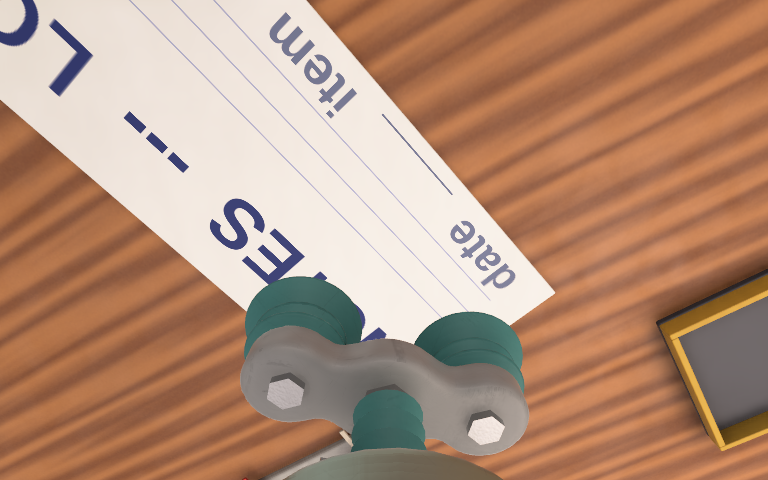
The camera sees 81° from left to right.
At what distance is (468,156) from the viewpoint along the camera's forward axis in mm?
296

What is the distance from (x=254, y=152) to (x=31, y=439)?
0.323 m

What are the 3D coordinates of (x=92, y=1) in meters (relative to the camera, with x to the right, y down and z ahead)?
(-0.167, -0.137, 0.259)

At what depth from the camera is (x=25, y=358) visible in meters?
0.352

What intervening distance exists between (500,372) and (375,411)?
34 millimetres

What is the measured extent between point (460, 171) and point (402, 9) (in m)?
0.104

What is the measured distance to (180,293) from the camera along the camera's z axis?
1.088 feet

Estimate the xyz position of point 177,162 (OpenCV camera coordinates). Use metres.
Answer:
(-0.134, -0.050, 0.294)

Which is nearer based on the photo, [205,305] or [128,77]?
[128,77]

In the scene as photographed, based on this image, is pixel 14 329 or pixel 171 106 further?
pixel 14 329

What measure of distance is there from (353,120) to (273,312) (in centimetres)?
19.3

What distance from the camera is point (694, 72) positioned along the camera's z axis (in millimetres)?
278

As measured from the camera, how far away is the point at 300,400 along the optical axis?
104 millimetres

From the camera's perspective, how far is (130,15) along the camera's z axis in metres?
0.262

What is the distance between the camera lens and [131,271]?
325 millimetres

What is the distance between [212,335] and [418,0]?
0.273 metres

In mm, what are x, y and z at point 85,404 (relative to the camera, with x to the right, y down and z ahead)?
(-243, 134, 369)

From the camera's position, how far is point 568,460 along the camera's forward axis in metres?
0.395

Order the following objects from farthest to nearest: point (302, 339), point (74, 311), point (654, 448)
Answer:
point (654, 448) > point (74, 311) > point (302, 339)

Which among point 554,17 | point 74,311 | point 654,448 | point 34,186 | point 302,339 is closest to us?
point 302,339

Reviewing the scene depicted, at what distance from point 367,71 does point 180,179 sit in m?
0.141

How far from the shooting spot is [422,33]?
26.9 centimetres
